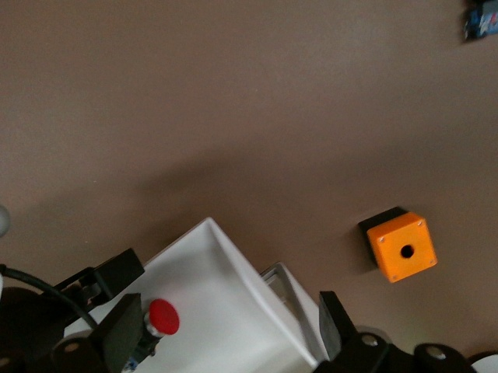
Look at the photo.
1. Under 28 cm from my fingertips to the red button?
yes
